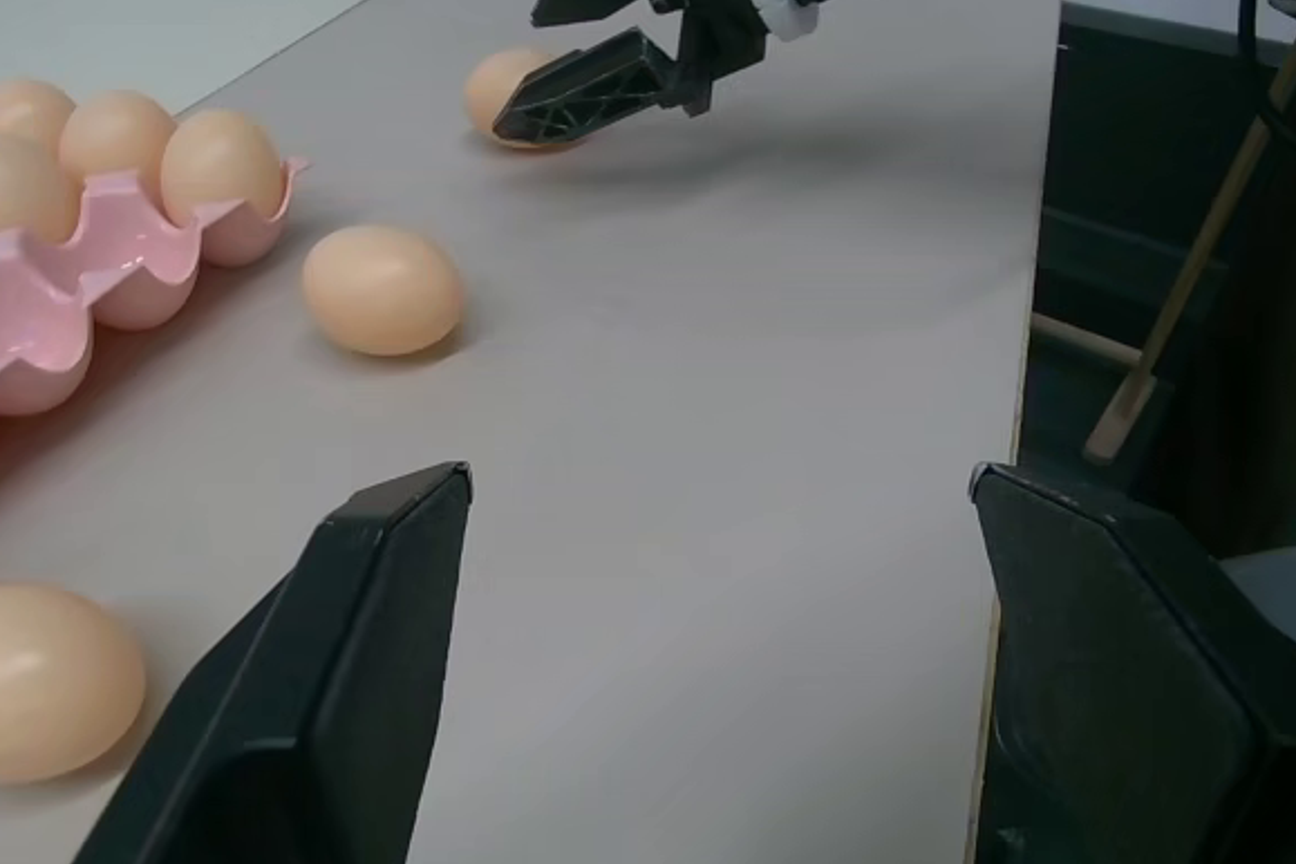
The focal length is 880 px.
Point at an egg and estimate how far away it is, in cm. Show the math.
Location: (34, 677)
Edge pixels: (33, 587), (33, 780)
Apparent size = 780 - 587 = 193 px
Actual size ≈ 3.7 cm
Depth = focal length × actual size / apparent size = 880 × 3.7 / 193 = 16.9 cm
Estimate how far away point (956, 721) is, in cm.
18.4
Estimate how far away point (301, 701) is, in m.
0.06
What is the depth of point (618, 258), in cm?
31.4
